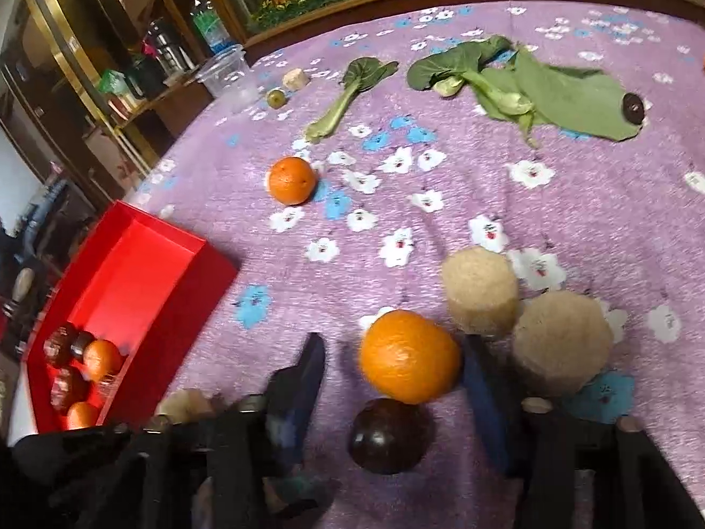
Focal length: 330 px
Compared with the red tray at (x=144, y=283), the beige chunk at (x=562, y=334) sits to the right in the photo.
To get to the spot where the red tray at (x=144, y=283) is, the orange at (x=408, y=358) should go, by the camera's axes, 21.3 centimetres to the left, 0.9 centimetres up and 11.9 centimetres forward.
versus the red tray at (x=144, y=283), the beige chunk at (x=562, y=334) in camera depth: closer
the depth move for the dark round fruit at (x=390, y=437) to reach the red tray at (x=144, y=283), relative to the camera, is farther
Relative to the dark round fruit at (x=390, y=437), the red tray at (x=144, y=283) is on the left in the image.
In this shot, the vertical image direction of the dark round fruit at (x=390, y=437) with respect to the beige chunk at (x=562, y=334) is down.
